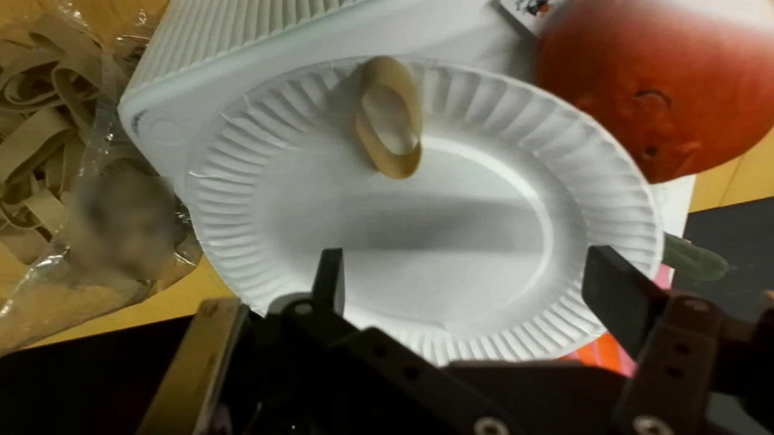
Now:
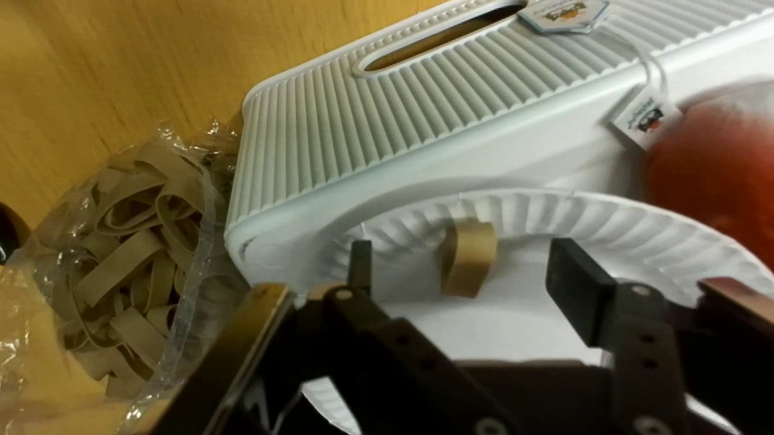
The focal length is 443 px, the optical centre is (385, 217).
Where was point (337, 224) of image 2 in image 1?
[229, 101]
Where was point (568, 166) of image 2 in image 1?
[463, 52]
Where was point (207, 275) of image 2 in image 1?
[113, 155]
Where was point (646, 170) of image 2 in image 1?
[538, 58]
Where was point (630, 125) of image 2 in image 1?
[519, 6]
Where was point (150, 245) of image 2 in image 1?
[55, 124]
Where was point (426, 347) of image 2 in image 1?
on the gripper
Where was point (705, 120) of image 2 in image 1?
[587, 1]
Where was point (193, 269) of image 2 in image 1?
[90, 144]
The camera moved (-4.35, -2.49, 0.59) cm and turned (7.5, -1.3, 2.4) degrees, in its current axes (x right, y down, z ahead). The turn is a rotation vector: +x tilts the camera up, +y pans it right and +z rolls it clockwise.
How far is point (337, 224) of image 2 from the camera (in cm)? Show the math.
Match in image 1: (229, 101)
Lens distortion: small
Without the rotation = (229, 101) rotated by (-7.5, 1.3, -2.4) degrees = (240, 168)
Shift in x = 240 - 337 = -97 px
Pixels from centre = 240 - 385 = -145 px
Depth = (focal length * move right - pixels from centre * move ahead) / shift = (443 * (-4.35) - (-145) * 0.59) / (-97) = (-1927.05 - (-85.55)) / (-97) = -1841.5 / (-97) = 19.0 cm
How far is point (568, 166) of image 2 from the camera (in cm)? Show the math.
Match in image 1: (463, 52)
Lens distortion: small
Without the rotation = (463, 52) rotated by (-7.5, 1.3, -2.4) degrees = (465, 112)
Shift in x = 465 - 568 = -103 px
Pixels from centre = 465 - 385 = 80 px
Depth = (focal length * move right - pixels from centre * move ahead) / shift = (443 * (-4.35) - 80 * 0.59) / (-103) = (-1927.05 - 47.2) / (-103) = -1974.25 / (-103) = 19.2 cm
